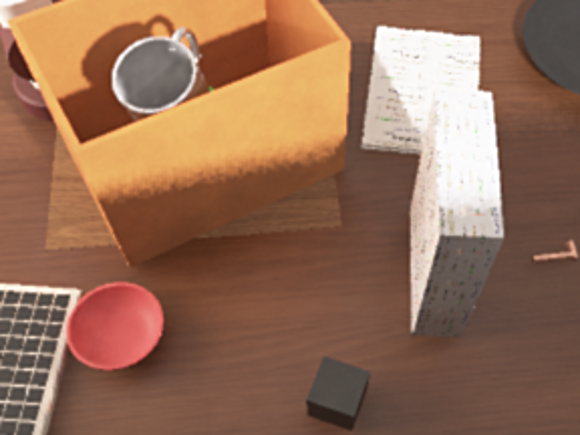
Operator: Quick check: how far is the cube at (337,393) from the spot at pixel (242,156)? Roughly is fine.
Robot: 286 mm
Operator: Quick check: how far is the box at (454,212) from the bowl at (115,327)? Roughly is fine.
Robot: 417 mm
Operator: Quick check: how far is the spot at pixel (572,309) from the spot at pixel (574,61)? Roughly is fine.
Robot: 403 mm
